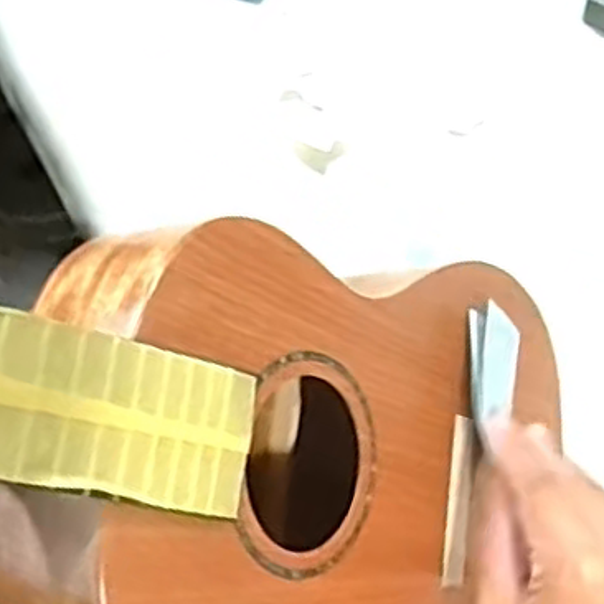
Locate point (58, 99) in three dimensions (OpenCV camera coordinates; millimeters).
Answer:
(-163, -136, 655)

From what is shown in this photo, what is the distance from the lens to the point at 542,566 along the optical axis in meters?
0.339

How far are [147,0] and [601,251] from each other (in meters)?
0.354

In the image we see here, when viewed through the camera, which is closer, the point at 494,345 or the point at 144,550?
the point at 144,550

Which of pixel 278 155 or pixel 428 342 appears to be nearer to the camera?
pixel 428 342

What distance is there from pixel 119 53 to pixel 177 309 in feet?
1.330

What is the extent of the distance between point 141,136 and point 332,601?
0.379 m

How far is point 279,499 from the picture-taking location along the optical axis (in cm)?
41.7

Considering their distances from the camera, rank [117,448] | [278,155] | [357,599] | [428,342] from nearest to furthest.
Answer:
[117,448]
[357,599]
[428,342]
[278,155]

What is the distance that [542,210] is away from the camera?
0.596 metres

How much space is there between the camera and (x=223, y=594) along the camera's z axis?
306 millimetres

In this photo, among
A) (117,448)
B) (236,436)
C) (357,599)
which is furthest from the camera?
(357,599)

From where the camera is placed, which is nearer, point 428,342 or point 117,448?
point 117,448

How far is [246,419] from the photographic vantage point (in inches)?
12.32

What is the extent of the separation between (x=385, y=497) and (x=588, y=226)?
0.948 feet

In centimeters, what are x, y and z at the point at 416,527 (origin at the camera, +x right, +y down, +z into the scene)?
(4.6, 8.9, 38.6)

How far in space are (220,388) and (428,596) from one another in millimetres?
144

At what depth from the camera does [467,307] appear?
418mm

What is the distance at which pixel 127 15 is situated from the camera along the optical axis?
669 mm

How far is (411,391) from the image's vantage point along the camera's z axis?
15.04 inches

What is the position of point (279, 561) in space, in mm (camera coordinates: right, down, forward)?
(-7, 86, 326)

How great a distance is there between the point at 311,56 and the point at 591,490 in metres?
0.380

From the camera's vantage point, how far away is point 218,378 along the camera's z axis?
0.996ft
